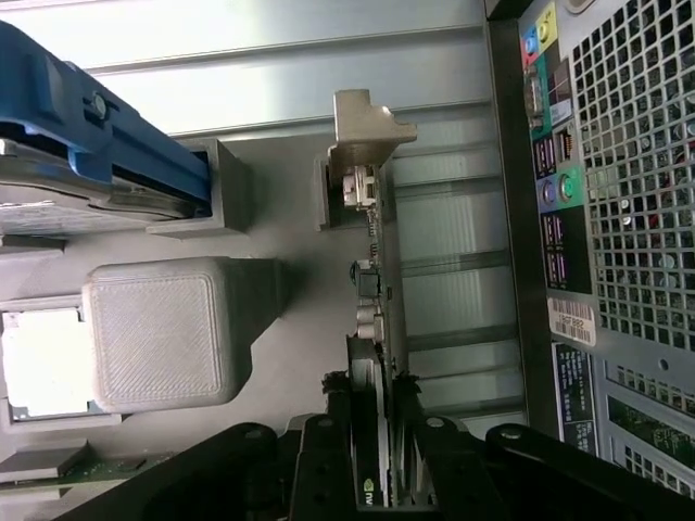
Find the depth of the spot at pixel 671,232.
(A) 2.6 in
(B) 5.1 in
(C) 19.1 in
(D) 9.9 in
(B) 5.1 in

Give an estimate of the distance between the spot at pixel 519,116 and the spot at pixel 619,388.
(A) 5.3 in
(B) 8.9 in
(A) 5.3 in

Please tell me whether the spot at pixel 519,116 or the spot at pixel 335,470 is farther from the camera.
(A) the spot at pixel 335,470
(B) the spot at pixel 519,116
(B) the spot at pixel 519,116

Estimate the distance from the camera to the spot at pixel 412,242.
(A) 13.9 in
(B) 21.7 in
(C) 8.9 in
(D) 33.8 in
(C) 8.9 in

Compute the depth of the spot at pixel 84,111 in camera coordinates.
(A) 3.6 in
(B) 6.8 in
(A) 3.6 in

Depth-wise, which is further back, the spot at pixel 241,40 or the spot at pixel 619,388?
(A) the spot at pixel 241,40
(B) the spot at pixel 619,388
(A) the spot at pixel 241,40

